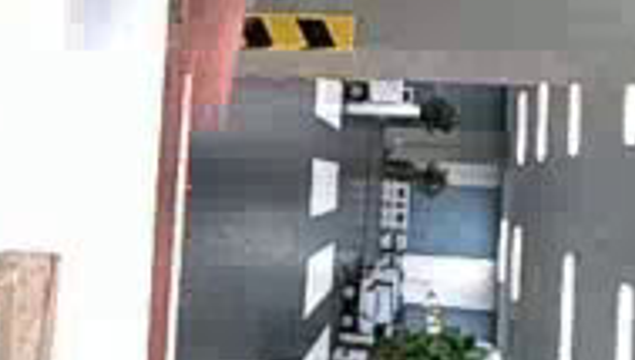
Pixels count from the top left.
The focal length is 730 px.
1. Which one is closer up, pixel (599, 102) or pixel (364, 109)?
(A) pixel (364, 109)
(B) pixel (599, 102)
B
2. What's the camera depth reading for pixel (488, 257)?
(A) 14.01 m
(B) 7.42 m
A
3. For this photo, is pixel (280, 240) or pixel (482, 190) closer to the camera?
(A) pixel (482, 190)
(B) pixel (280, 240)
B
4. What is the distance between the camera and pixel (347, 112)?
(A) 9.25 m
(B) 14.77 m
A
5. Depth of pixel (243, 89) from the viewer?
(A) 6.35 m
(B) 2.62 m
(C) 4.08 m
C
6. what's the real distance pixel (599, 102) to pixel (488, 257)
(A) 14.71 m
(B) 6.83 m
B
